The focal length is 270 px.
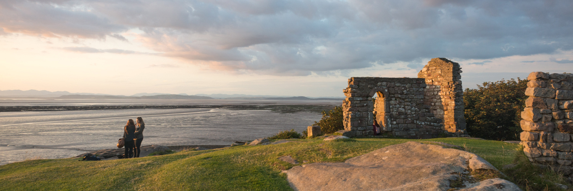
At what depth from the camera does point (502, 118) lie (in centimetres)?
1741

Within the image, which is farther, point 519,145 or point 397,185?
point 519,145

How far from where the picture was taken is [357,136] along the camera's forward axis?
16.3 metres

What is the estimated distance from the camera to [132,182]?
7.31 meters

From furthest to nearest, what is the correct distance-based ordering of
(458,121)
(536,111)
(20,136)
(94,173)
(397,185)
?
1. (20,136)
2. (458,121)
3. (94,173)
4. (536,111)
5. (397,185)

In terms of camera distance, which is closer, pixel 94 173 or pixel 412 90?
pixel 94 173

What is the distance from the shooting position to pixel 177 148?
17344 millimetres

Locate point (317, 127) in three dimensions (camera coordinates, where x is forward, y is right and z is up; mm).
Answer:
(17016, 1978, -2051)

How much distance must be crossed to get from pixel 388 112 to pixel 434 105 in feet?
10.5

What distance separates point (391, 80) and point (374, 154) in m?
10.4

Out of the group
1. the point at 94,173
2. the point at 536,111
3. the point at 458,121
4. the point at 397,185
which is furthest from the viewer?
the point at 458,121

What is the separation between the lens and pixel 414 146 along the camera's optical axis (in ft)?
26.3

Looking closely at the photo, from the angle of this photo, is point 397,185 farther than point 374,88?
No

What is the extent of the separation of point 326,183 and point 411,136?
43.7 ft

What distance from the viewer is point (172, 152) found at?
15.2 metres

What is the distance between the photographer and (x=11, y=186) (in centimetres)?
724

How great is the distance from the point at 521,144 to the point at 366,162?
3.91 meters

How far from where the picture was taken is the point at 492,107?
1767cm

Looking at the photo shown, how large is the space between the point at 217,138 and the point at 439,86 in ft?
55.3

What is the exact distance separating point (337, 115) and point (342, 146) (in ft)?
33.0

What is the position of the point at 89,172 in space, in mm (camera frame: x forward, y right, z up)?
(8586, -6325, -2480)

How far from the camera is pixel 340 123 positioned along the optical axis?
19.3 m

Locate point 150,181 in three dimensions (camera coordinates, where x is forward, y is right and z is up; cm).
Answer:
(728, -369, -234)
